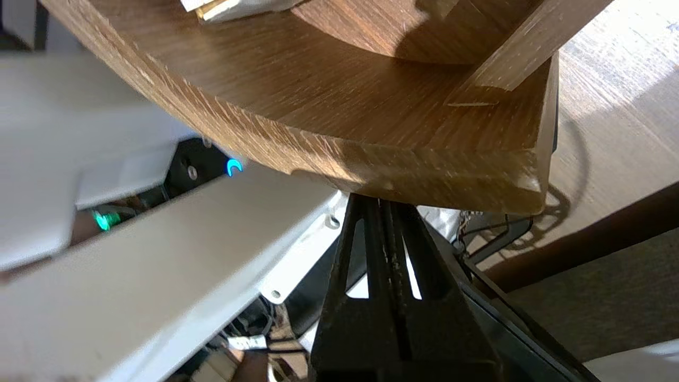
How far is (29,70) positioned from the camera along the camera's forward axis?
158mm

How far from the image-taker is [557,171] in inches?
25.20

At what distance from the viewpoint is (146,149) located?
9.01 inches

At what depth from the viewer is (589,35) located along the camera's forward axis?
44.7cm

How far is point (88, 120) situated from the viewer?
166mm

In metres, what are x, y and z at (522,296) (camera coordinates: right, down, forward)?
(0.356, 0.207, 0.670)

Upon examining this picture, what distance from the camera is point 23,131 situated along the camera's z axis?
0.14 metres

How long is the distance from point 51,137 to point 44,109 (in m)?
0.01

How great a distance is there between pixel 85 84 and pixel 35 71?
0.02m

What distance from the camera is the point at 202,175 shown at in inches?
11.56

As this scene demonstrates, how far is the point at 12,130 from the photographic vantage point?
13.9 cm

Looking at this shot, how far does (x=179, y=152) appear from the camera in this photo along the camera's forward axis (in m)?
0.28

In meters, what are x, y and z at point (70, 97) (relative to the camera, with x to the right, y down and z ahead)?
(-0.130, -0.045, 0.161)

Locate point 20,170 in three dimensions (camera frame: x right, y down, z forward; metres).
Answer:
(-0.149, -0.010, 0.156)
